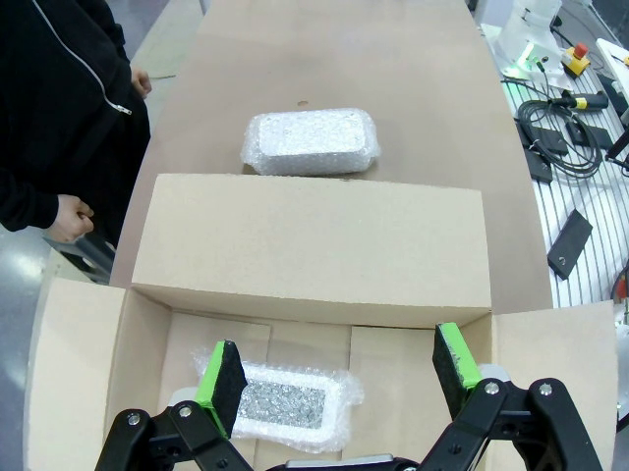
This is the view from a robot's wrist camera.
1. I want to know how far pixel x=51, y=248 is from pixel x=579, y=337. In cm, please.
205.2
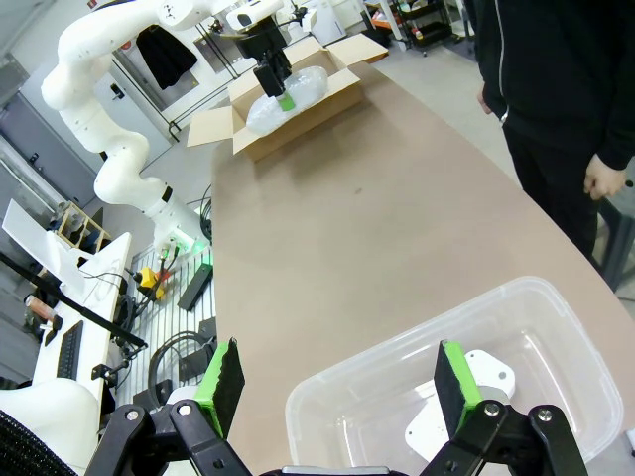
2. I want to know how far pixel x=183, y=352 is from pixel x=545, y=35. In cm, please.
103.8
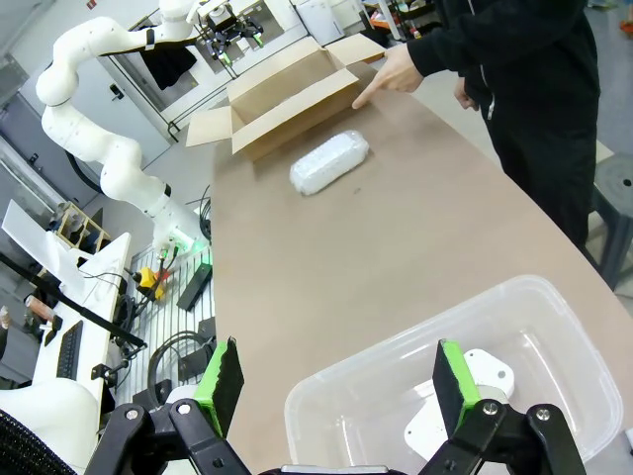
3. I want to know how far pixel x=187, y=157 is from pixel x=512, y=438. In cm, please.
378.3
